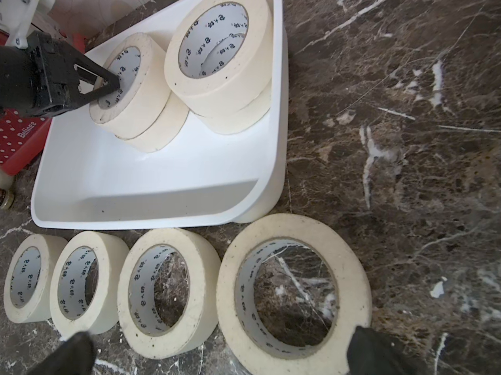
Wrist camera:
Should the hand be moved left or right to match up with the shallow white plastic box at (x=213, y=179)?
Left.

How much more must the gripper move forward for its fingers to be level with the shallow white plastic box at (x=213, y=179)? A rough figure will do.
22 cm.

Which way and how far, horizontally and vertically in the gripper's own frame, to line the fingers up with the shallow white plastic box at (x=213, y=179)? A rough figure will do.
Left: 1 cm and down: 4 cm.

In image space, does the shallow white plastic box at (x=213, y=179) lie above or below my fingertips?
Above.

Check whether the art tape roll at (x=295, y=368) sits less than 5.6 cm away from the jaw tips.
Nope.

